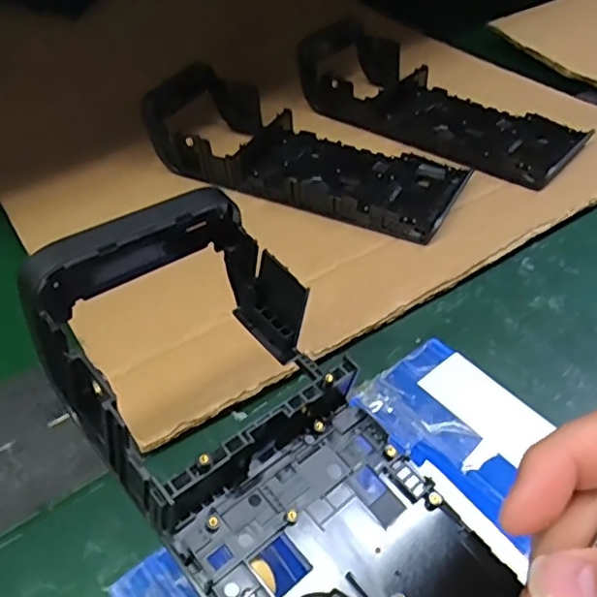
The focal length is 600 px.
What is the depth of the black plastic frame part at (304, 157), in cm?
40.3
